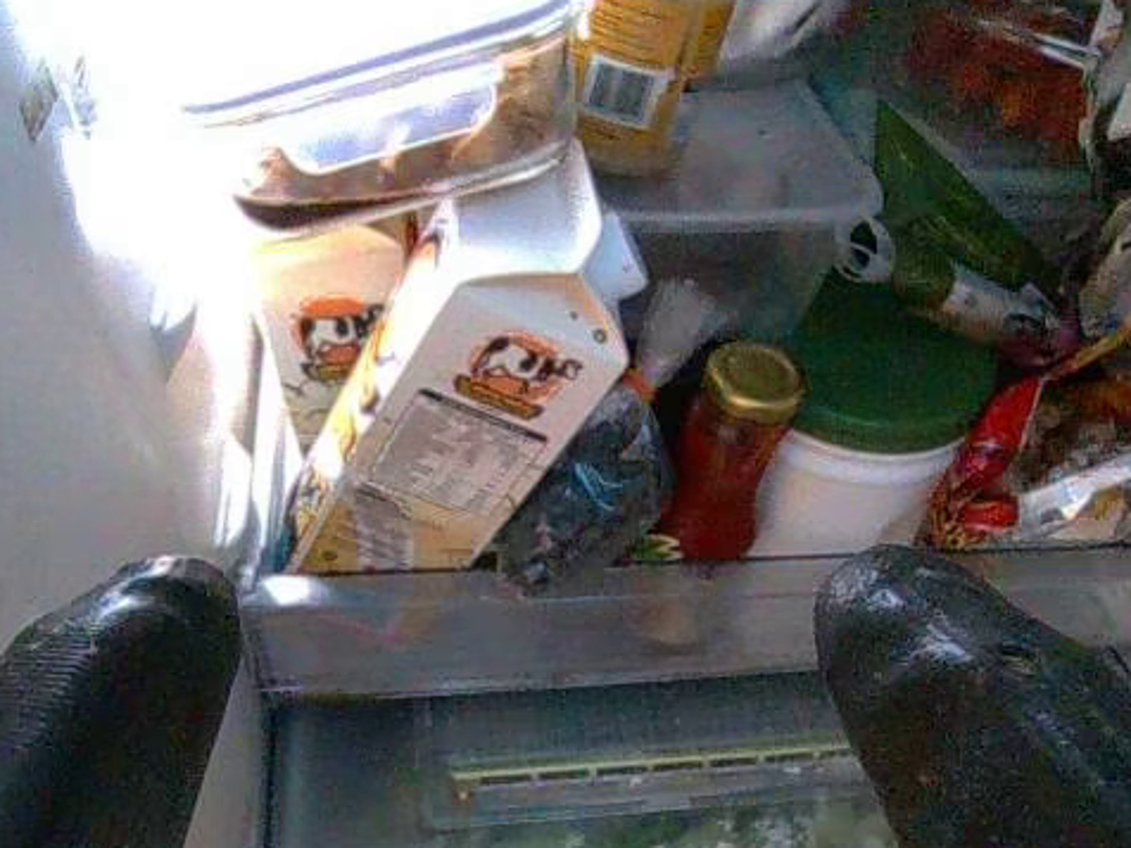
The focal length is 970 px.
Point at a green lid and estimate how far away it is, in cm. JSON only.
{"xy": [901, 385], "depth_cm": 38.5}
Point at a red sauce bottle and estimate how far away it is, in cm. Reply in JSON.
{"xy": [742, 409], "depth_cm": 35.7}
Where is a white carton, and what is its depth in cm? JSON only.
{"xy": [495, 355], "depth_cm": 31.9}
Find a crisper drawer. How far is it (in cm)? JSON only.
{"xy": [371, 635], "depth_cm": 42.5}
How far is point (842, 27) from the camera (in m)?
0.425
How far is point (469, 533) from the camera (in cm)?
38.5
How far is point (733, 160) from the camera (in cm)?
37.7
